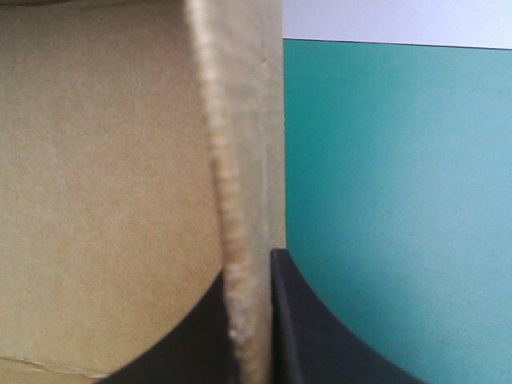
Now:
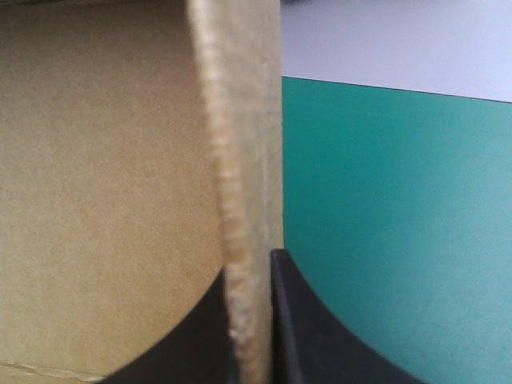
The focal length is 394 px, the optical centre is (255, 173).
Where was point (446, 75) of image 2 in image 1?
[367, 23]
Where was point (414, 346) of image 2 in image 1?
hidden
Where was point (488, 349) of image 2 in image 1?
[433, 349]
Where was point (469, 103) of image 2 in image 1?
[394, 55]
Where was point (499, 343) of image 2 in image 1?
[445, 341]
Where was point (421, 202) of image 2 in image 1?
[348, 179]
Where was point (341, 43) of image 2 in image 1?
out of view
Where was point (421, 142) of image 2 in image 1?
[344, 106]
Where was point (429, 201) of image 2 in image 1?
[357, 176]
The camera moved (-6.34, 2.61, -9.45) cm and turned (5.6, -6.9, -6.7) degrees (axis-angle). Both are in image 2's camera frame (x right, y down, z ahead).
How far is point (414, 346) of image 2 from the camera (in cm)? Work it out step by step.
Match in image 1: hidden, so can't triangulate
Estimated depth ≈ 43.5 cm
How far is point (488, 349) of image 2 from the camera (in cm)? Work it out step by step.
Match in image 1: (433, 349)
Lens distortion: small
Without the rotation = (433, 349) rotated by (-5.6, 6.9, 6.7) degrees = (478, 436)
Disparity in y = 436 - 349 = 87 px
Pixels from centre = 436 - 173 = 263 px
Depth = (focal length · move down - pixels from centre · move ahead) / disparity = (394 · 2.61 - 263 · (-9.45)) / 87 = (1028.34 - (-2485.35)) / 87 = 3513.69 / 87 = 40.4 cm
